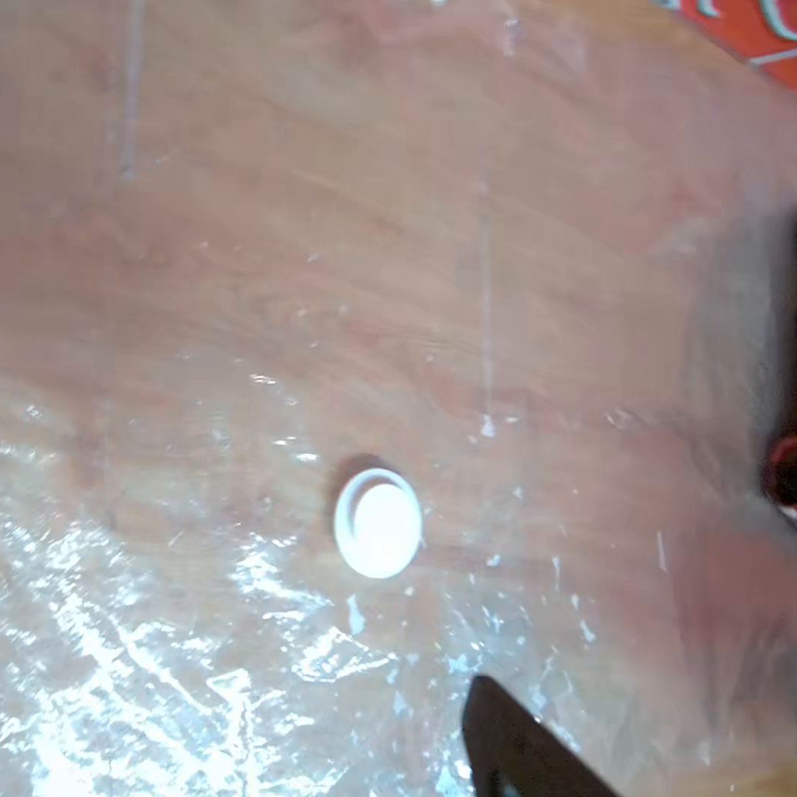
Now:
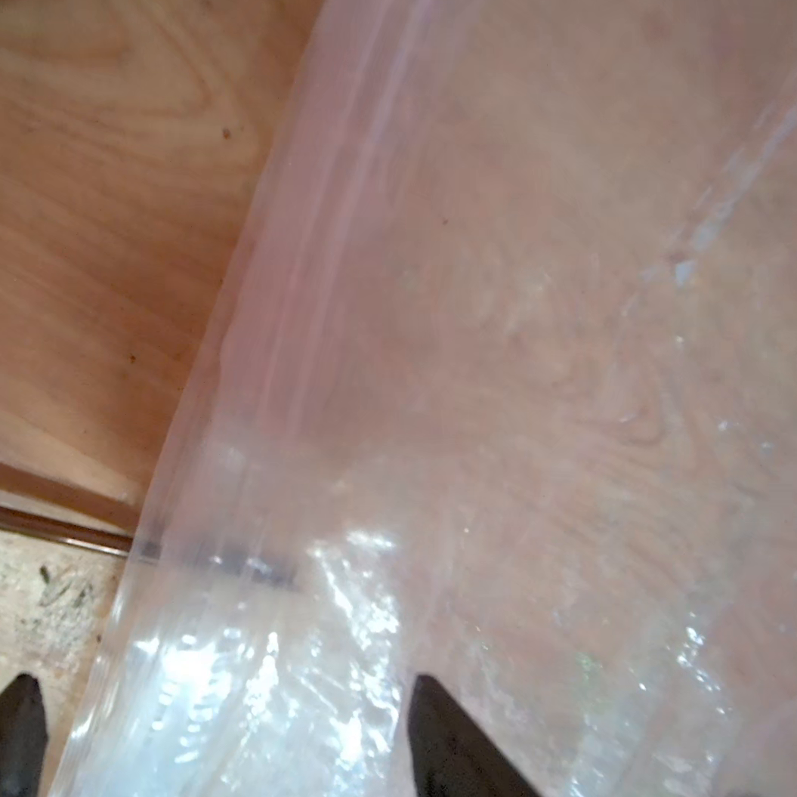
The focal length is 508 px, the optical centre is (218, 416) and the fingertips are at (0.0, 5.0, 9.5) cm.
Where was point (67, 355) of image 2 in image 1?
out of view
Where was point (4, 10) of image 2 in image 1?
out of view
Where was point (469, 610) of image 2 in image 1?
[104, 387]
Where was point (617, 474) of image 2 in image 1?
[151, 286]
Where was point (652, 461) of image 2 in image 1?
[169, 274]
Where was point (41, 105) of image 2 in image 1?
out of view
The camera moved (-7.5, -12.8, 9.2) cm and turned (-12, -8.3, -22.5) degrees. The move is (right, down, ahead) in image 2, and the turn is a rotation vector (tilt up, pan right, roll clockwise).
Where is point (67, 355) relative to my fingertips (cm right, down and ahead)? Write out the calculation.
In image 1: out of view, so can't triangulate
Estimated depth ≈ 11.4 cm
Right of the camera = (x − centre x) × depth / focal length = (67 − 218) × 11.4 / 508 = -3.4 cm
Down from the camera = (y − centre y) × depth / focal length = (355 − 416) × 11.4 / 508 = -1.4 cm
Offset = (right, down, depth) − fingertips = (-3.4, -1.4, 11.4) − (0.0, 5.0, 9.5) = (-3.4, -6.4, 1.9) cm
If I closed now, would that point be between the fingertips? no
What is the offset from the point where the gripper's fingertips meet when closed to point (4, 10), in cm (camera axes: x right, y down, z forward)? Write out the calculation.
In image 1: out of view, so can't triangulate
Estimated depth ≈ 9.9 cm
Right of the camera ≈ -4.2 cm
Down from the camera ≈ -7.5 cm
Offset = (right, down, depth) − fingertips = (-4.2, -7.5, 9.9) − (0.0, 5.0, 9.5) = (-4.2, -12.5, 0.4) cm
If I closed now, would that point be between the fingertips? no
